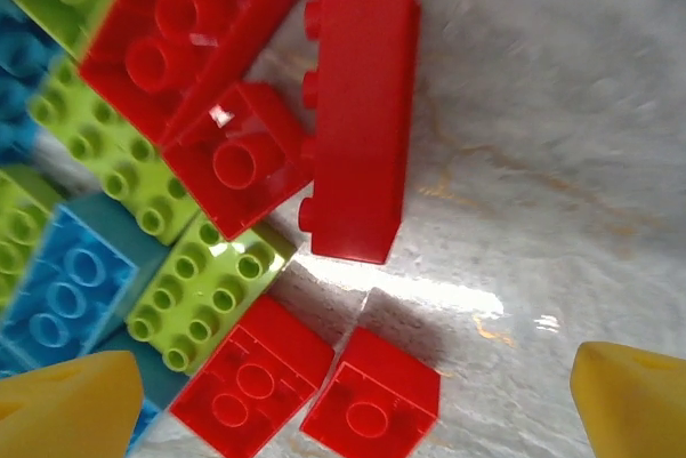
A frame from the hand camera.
As the camera sees it, are both 'the gripper isn't right of the lime brick near (99, 138)' and 'the lime brick near (99, 138) isn't left of the gripper' true?
(1) no (2) yes
Answer: 1
Would panning the wrist camera slightly left bring the lime brick near (99, 138) nearer the image centre?
(1) yes (2) no
Answer: 1
Turn the image a quarter turn counterclockwise. Which of the lime brick near (99, 138) or the lime green lego near (210, 278) would then be further right?
(1) the lime green lego (2) the lime brick
Answer: 1
Working right-to-left across the frame, which of the lime green lego near (210, 278) and the blue brick near (94, 264) gets handled last, the blue brick near (94, 264) or the lime green lego near (210, 278)?
(1) the blue brick (2) the lime green lego
Answer: 1
If the image were rotated 90 degrees clockwise, would the blue brick near (94, 264) be above or below the lime green lego near (210, 278)?
(1) below (2) above
Answer: 2
